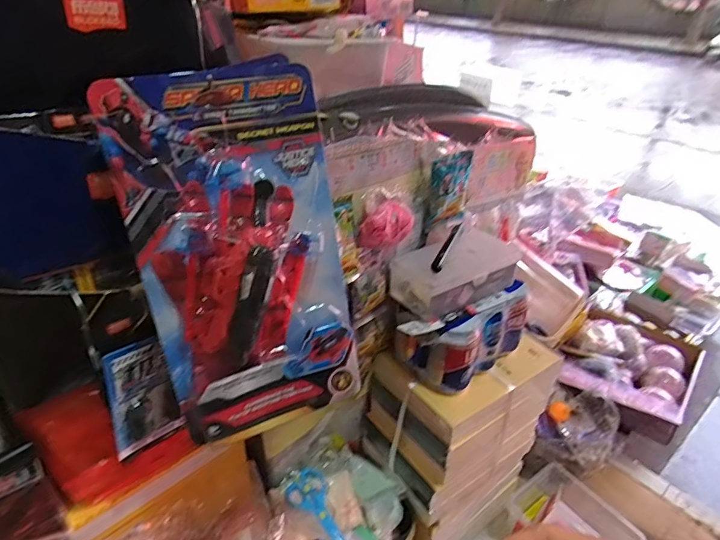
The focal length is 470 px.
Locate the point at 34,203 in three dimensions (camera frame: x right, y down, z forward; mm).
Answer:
(-316, -65, 458)

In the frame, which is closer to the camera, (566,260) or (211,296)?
(211,296)

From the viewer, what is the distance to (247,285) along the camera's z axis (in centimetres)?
36.9

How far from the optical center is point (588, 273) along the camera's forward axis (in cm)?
168.2

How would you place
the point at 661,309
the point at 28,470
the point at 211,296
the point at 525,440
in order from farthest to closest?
the point at 661,309, the point at 525,440, the point at 28,470, the point at 211,296

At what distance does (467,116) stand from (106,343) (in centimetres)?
55.9

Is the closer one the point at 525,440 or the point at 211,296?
the point at 211,296

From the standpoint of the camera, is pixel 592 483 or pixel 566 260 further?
pixel 566 260

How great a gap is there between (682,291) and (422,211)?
1.504 metres

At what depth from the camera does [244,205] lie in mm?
389

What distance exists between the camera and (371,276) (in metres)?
0.634

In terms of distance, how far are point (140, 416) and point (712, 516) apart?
1105 millimetres

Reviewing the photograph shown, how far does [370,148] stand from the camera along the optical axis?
558 millimetres

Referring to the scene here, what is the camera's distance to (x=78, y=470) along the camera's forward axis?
460mm

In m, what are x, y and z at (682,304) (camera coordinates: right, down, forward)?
(1.146, 0.121, 1.679)

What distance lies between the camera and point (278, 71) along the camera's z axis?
1.289ft

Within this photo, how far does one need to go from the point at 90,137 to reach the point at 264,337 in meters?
0.209

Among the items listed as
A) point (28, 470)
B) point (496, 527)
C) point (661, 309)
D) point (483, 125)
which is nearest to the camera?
point (28, 470)

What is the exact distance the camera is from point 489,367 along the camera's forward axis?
2.304ft

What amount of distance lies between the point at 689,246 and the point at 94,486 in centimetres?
207.3

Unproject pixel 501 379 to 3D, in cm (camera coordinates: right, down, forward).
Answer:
(21.0, 16.3, 70.1)

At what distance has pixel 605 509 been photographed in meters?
0.856

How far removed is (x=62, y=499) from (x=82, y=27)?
0.447 meters
